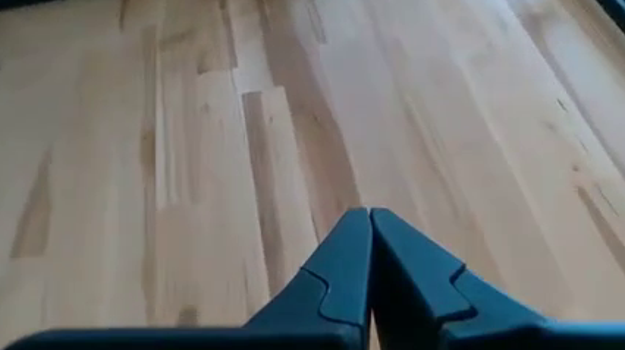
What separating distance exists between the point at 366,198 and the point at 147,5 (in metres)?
0.38

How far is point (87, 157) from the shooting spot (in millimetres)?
461

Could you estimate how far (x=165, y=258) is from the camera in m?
0.40

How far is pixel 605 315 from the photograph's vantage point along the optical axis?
1.124ft

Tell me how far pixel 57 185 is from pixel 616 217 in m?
0.49

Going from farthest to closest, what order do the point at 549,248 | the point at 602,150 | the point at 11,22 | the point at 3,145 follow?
the point at 11,22
the point at 3,145
the point at 602,150
the point at 549,248

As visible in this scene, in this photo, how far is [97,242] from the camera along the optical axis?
41.3 cm

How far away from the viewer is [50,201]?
43.8 centimetres

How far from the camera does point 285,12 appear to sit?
0.55 metres

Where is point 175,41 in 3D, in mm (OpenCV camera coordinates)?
(-155, -152, 537)

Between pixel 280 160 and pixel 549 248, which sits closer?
pixel 549 248

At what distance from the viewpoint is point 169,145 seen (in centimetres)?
45.9

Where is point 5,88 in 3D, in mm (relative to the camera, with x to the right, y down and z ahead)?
(-333, -94, 520)

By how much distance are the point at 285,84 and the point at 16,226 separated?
0.907 ft

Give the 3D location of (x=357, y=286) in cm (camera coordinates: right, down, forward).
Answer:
(0.7, 1.6, 7.0)

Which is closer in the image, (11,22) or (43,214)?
(43,214)

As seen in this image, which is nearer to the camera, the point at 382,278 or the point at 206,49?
the point at 382,278

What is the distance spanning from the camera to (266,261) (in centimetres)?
39.0

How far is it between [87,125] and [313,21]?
26.4 centimetres

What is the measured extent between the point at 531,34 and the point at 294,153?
288 millimetres

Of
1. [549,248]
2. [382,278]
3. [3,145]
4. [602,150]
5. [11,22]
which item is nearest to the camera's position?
[382,278]

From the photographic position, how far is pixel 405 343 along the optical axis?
7.6 cm

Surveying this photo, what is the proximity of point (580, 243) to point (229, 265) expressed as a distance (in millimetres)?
279
